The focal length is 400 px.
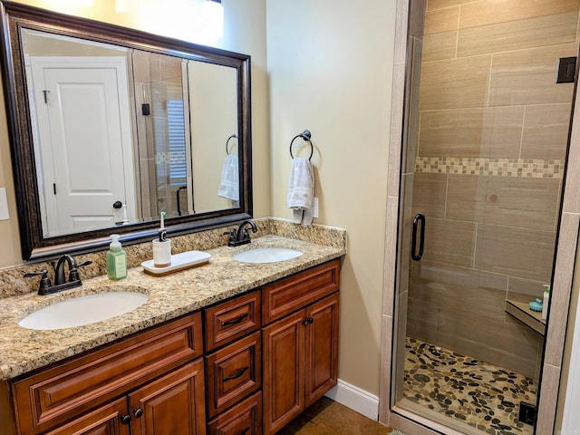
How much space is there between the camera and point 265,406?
6.20ft

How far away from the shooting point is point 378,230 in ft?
6.98

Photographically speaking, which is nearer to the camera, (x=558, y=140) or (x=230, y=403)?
(x=230, y=403)

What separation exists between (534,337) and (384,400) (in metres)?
1.07

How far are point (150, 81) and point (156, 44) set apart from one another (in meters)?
0.17

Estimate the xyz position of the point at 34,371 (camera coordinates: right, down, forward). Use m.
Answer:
(-0.71, 0.43, 1.12)

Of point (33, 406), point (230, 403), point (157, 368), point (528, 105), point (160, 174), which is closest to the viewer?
point (33, 406)

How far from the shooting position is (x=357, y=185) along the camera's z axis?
2.17m

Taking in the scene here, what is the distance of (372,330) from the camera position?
2.23 meters

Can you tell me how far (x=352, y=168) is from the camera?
7.12ft

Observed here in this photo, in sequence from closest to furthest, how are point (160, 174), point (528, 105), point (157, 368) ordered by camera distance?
point (157, 368)
point (160, 174)
point (528, 105)

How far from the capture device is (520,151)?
2.49 metres

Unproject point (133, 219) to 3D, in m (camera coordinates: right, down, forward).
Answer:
(-0.75, 0.01, 1.92)

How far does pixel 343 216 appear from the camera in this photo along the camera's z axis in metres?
2.25

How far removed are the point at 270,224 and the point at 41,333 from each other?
1523 millimetres

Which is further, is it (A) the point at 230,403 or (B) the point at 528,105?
(B) the point at 528,105

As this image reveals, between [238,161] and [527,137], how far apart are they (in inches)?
69.7

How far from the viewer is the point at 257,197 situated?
252cm

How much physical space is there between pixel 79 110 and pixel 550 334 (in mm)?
2208

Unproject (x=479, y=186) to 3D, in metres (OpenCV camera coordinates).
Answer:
(1.27, -0.21, 2.69)

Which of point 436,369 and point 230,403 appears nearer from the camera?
point 230,403

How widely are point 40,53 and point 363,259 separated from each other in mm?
1753

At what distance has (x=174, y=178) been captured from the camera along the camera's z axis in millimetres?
2100
